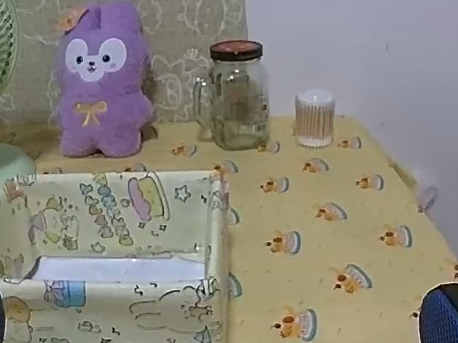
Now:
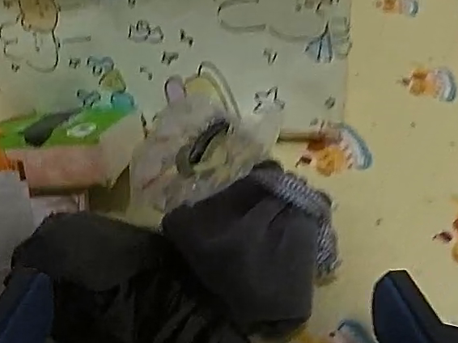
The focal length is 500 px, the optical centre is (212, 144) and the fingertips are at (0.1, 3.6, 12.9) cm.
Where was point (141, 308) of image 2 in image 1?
out of view
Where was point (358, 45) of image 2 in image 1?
[246, 293]
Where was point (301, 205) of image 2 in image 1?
out of view
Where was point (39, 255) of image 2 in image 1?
out of view
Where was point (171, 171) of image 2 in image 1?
out of view
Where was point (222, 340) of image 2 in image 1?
out of view
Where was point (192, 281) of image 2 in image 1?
out of view
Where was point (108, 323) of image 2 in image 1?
out of view
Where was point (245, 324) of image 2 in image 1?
out of view
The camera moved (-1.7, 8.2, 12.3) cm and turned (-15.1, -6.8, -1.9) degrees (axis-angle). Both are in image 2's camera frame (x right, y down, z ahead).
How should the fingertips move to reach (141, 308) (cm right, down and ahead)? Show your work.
Same point in image 1: out of view, so can't triangulate
Depth ≈ 12.4 cm
Right of the camera ≈ -1.9 cm
Down from the camera ≈ 4.2 cm
From the fingertips = (right, down, depth) - fingertips = (-1.9, 4.2, 12.4) - (0.1, 3.6, 12.9) = (-2.0, 0.6, -0.5) cm
Is that point where the fingertips would close? yes
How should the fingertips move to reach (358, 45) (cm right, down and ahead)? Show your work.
Same point in image 1: (246, 293)
Lens distortion: too large to triangulate
Depth ≈ 31.2 cm
Right of the camera ≈ 9.5 cm
Down from the camera ≈ -6.5 cm
From the fingertips = (right, down, depth) - fingertips = (9.5, -6.5, 31.2) - (0.1, 3.6, 12.9) = (9.4, -10.1, 18.3) cm
Is that point where the fingertips would close? no
